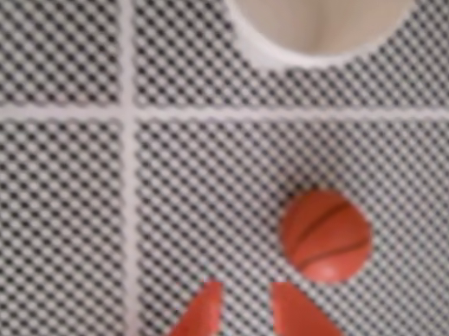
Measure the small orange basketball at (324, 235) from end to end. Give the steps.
True size: about 5.5 cm
Edge pixels: (296, 269), (351, 204)
Apparent size = sqrt((351 - 296)^2 + (269 - 204)^2) = 85 px
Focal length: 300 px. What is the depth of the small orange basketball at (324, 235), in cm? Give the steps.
Distance = focal length * true size / apparent size = 300 * 5.5 / 85 = 19.4 cm
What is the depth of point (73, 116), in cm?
20.6
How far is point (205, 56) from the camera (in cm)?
21.5
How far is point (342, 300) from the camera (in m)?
0.250
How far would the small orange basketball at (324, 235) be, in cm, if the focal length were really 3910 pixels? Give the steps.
Distance = focal length * true size / apparent size = 3910 * 5.5 / 85 = 253.0 cm
